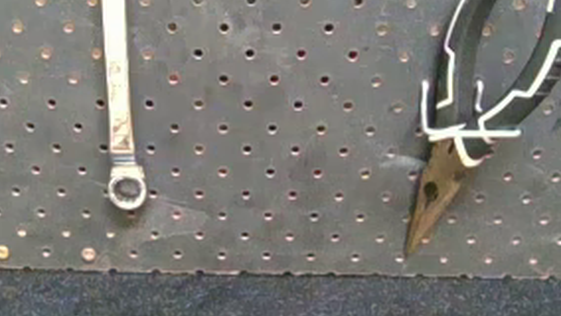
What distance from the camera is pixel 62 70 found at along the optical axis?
326 mm

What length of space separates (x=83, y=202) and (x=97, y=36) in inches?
3.76

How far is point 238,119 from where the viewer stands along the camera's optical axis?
1.128 feet

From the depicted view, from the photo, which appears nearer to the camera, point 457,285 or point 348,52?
point 348,52

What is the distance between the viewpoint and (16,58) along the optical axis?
0.322m

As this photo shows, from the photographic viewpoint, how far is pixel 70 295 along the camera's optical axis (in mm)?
352

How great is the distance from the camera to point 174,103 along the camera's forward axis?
338 millimetres

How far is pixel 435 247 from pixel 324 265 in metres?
0.064

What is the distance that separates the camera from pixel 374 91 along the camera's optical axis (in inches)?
13.53

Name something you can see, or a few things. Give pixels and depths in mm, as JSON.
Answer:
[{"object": "wrench", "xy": [113, 38], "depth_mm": 313}]

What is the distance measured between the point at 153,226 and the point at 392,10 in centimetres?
17.3

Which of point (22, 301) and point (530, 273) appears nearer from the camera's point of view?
point (22, 301)

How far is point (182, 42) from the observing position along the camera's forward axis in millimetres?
326

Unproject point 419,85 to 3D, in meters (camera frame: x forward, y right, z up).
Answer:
(0.345, 0.070, 0.036)

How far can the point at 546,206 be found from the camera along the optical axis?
0.377 meters

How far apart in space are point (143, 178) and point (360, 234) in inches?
5.07

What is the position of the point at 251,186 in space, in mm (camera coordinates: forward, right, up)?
(359, -17, -16)

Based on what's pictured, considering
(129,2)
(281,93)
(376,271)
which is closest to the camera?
(129,2)
